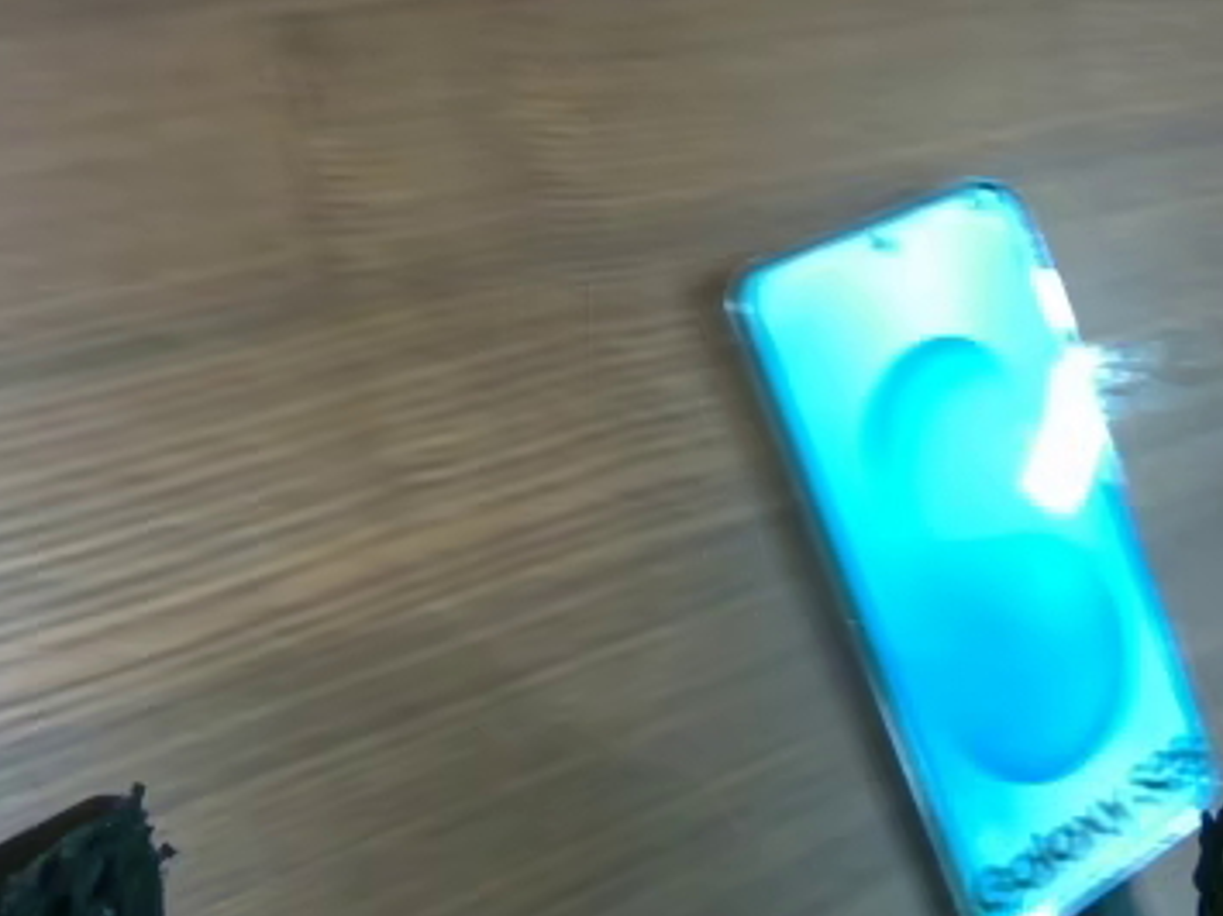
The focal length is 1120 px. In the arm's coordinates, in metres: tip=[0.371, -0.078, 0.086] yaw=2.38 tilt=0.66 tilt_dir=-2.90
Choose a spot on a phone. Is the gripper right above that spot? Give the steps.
Phone: at (925, 363)
Going straight down, the gripper lands at: (460, 714)
Gap right in the image ≈ 0.089 m
Gap up in the image ≈ 0.066 m
Image right, in the arm's axes = (cos(yaw), sin(yaw)) = (cos(2.38), sin(2.38)) = (-0.724, 0.690)
Image up, in the arm's axes = (-sin(yaw), cos(yaw)) = (-0.690, -0.724)
Move = gap right × image right + gap up × image up = 0.089 × (-0.724, 0.690) + 0.066 × (-0.690, -0.724) = (-0.110, 0.014) m
Goal = tip + move = (0.371, -0.078) + (-0.110, 0.014) = (0.261, -0.064) m
Distance to move = √((-0.110)² + 0.014²) = 0.111 m
Lined up (within 0.02 m)? 0.111 ≥ 0.02, so no
